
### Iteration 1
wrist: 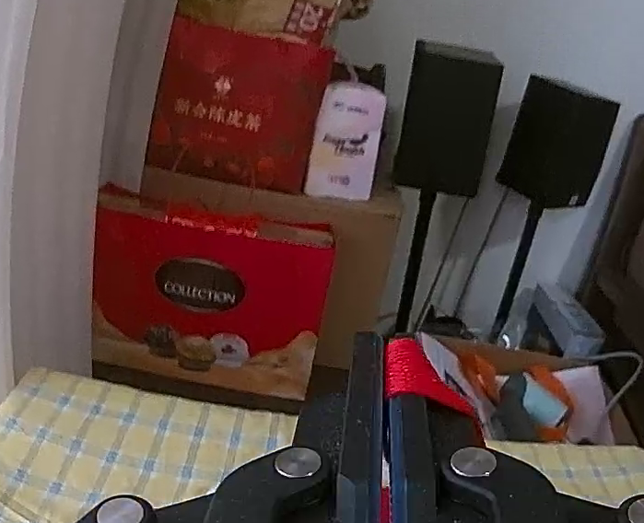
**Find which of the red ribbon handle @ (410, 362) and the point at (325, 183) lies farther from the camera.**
the point at (325, 183)

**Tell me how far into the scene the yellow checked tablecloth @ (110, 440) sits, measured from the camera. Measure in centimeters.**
40.6 cm

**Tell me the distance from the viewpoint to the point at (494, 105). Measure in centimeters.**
82.2 cm

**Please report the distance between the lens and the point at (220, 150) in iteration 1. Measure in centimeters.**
75.1 cm

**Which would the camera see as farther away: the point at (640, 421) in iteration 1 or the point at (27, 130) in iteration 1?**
the point at (640, 421) in iteration 1


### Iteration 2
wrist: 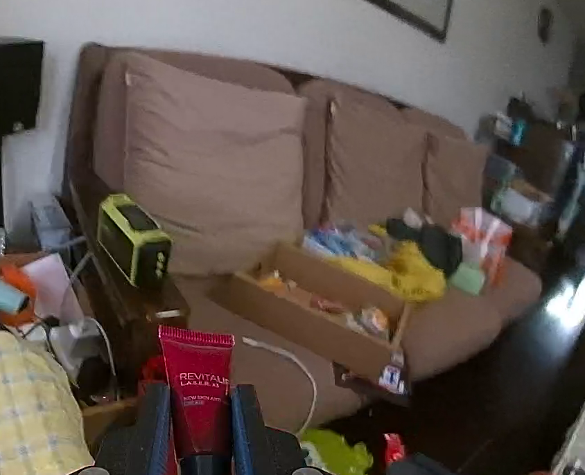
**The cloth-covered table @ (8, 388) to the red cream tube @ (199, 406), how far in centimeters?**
36.6 cm

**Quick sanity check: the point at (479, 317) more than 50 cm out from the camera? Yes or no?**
yes

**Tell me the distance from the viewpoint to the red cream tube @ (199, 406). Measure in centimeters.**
10.4 cm

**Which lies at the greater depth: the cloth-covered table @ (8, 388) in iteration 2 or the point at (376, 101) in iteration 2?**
the point at (376, 101) in iteration 2

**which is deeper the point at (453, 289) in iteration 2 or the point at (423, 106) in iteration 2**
the point at (423, 106) in iteration 2

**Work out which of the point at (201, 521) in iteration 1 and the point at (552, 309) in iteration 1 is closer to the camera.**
the point at (201, 521) in iteration 1

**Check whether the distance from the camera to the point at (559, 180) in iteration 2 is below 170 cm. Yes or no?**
no

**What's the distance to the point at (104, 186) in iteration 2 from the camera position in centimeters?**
98.5 cm

